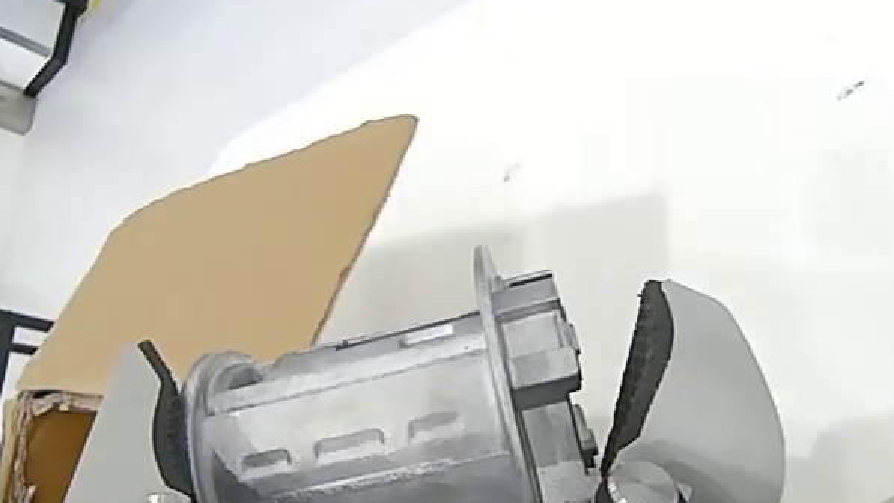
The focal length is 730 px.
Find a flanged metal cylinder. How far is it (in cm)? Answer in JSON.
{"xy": [387, 464], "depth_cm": 11.2}
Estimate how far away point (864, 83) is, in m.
0.278
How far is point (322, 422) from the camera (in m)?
0.112
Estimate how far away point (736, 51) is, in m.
0.323
